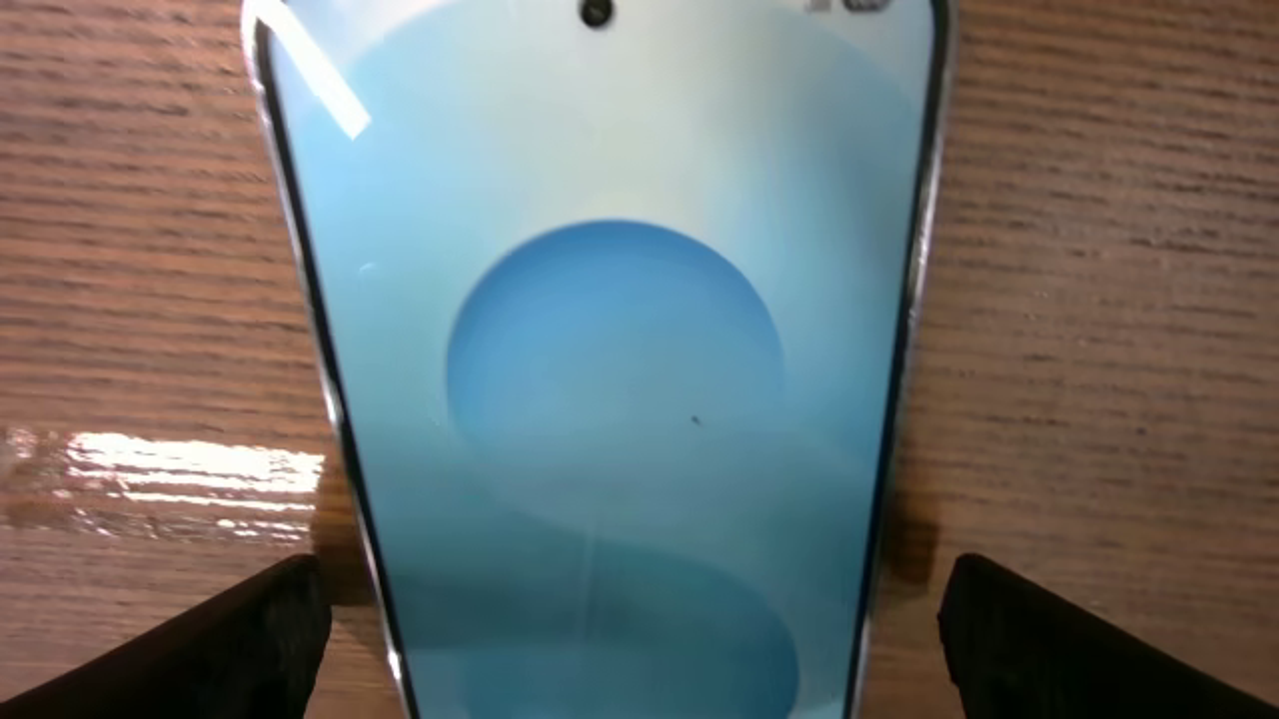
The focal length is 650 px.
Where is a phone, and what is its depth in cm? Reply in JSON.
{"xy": [610, 182], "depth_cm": 7.5}
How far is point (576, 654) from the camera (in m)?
0.10
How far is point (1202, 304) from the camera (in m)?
0.09
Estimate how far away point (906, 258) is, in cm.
8.3
